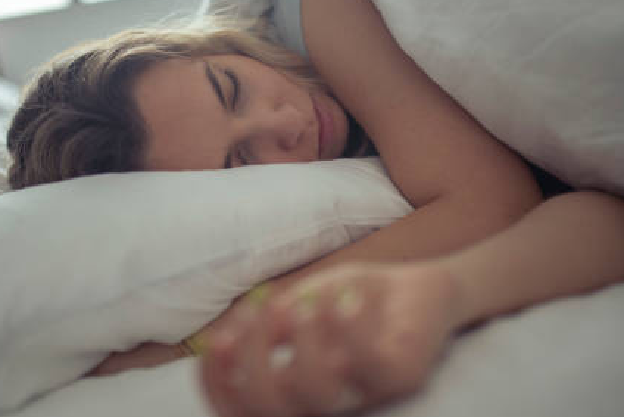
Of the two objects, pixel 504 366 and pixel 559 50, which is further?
pixel 559 50

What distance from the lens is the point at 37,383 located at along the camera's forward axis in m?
0.47

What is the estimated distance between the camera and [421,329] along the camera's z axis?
12.2 inches

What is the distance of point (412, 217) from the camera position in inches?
22.3

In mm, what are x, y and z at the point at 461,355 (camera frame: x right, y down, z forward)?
(97, 96, 369)

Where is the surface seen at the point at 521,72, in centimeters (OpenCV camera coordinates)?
(19, -12, 52)

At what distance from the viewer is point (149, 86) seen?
0.63 m

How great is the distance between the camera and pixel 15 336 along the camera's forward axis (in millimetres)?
447

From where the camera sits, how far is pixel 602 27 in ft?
1.61

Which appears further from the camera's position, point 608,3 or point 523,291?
point 608,3

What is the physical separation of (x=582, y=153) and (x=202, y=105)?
0.39 m

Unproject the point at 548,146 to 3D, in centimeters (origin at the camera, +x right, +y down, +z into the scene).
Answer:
(22, -6, 54)

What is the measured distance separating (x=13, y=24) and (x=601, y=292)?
8.39 ft

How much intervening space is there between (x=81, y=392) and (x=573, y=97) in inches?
19.7

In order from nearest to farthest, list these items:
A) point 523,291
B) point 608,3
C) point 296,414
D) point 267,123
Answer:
1. point 296,414
2. point 523,291
3. point 608,3
4. point 267,123

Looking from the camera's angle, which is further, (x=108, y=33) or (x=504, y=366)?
(x=108, y=33)

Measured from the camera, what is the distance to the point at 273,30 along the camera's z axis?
33.0 inches

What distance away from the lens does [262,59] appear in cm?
74

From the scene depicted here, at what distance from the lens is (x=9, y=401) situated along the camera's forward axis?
18.1 inches

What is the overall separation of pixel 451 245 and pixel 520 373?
193mm

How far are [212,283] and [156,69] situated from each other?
11.4 inches

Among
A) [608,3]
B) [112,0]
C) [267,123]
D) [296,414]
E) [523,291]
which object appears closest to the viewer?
[296,414]

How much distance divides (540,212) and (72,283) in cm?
40
